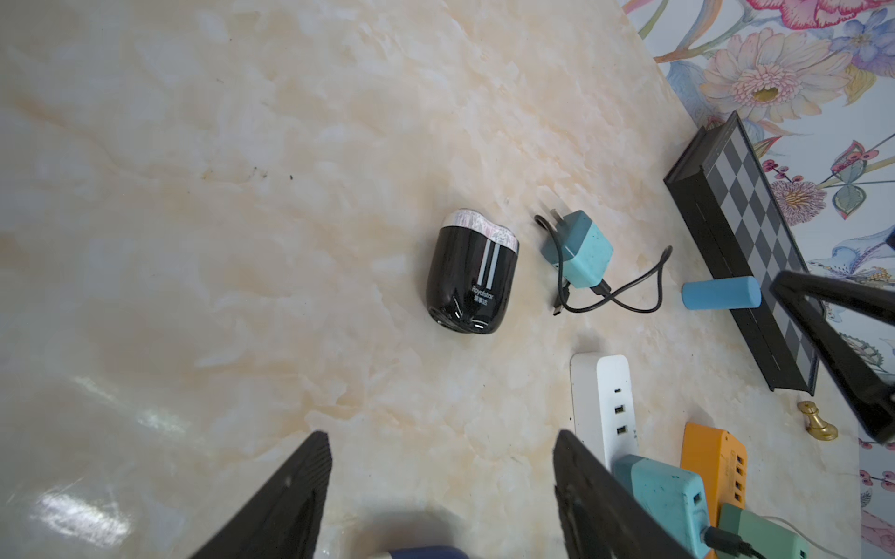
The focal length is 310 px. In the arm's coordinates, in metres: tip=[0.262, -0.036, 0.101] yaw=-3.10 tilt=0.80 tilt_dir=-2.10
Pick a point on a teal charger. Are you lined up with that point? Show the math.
Teal charger: pixel (578, 256)
Spot straight below the gripper: (362, 398)
Offset right in the image: about 0.152 m
Offset up in the image: about 0.086 m
Image right, in the arm's axes = (cos(yaw), sin(yaw)) = (cos(-3.10), sin(-3.10)) = (-0.999, -0.042)
Image up, in the arm's axes = (-sin(yaw), cos(yaw)) = (0.042, -0.999)
Move = offset right * image right + offset up * image up = 0.152 * (-0.999, -0.042) + 0.086 * (0.042, -0.999) = (-0.148, -0.092) m
Target = tip + move = (0.262, -0.036) + (-0.148, -0.092) = (0.114, -0.128) m
Length of the move = sqrt((-0.148)^2 + (-0.092)^2) = 0.174 m
Lined up (within 0.02 m)? 0.174 >= 0.02, so no
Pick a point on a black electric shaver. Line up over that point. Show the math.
Black electric shaver: pixel (472, 276)
Spot straight below the gripper: (362, 398)
Offset right in the image: about 0.054 m
Offset up in the image: about 0.064 m
Image right, in the arm's axes = (cos(yaw), sin(yaw)) = (cos(-3.10), sin(-3.10)) = (-0.999, -0.042)
Image up, in the arm's axes = (-sin(yaw), cos(yaw)) = (0.042, -0.999)
Move = offset right * image right + offset up * image up = 0.054 * (-0.999, -0.042) + 0.064 * (0.042, -0.999) = (-0.051, -0.066) m
Target = tip + move = (0.262, -0.036) + (-0.051, -0.066) = (0.211, -0.102) m
Length of the move = sqrt((-0.051)^2 + (-0.066)^2) = 0.083 m
Lined up to begin with (within 0.02 m)? 0.083 >= 0.02, so no
